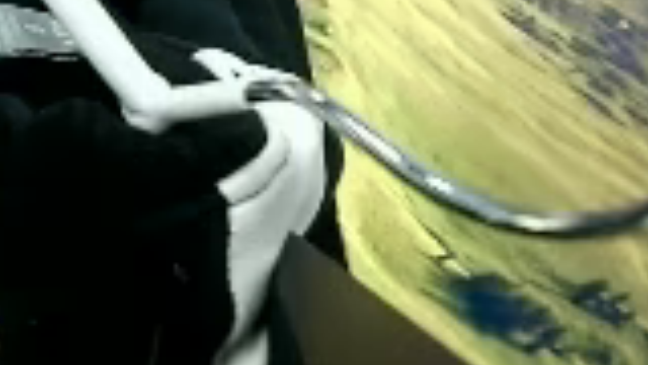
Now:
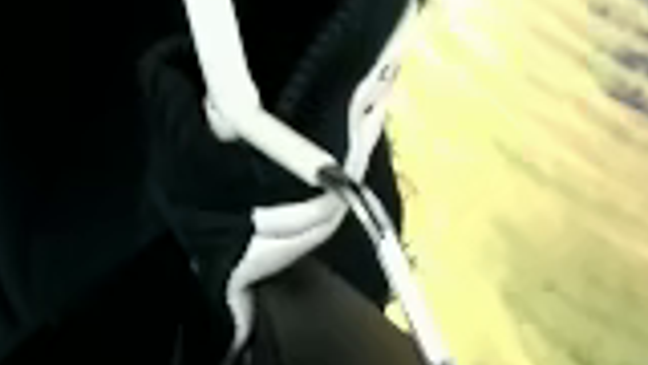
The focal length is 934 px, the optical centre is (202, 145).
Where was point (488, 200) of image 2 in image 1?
[391, 82]
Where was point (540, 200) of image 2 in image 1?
[435, 89]
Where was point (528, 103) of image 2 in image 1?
[435, 7]
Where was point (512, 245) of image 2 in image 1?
[407, 122]
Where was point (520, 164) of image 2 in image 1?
[422, 56]
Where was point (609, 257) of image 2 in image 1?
[486, 144]
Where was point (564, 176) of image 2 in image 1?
[458, 72]
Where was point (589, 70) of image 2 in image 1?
out of view
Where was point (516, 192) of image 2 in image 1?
[416, 79]
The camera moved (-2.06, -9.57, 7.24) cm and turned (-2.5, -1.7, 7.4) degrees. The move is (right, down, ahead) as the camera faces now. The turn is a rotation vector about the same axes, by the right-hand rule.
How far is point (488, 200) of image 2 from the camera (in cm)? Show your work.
In image 1: (391, 82)
Lens distortion: small
Corrected for the turn = (391, 82) rotated by (2.5, 1.7, -7.4) degrees = (408, 15)
Disparity in y = 15 − 200 = -185 px
Pixels from centre = 15 − 145 = -130 px
Depth = (focal length × move down − pixels from centre × move ahead) ÷ disparity = (934 × (-9.57) − (-130) × 7.24) ÷ (-185) = (-8938.38 − (-941.2)) ÷ (-185) = -7997.18 ÷ (-185) = 43.2 cm
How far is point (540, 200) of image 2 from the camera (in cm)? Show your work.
In image 1: (435, 89)
Lens distortion: small
Corrected for the turn = (435, 89) rotated by (2.5, 1.7, -7.4) degrees = (454, 16)
Disparity in y = 16 − 200 = -184 px
Pixels from centre = 16 − 145 = -129 px
Depth = (focal length × move down − pixels from centre × move ahead) ÷ disparity = (934 × (-9.57) − (-129) × 7.24) ÷ (-184) = (-8938.38 − (-933.96)) ÷ (-184) = -8004.42 ÷ (-184) = 43.5 cm
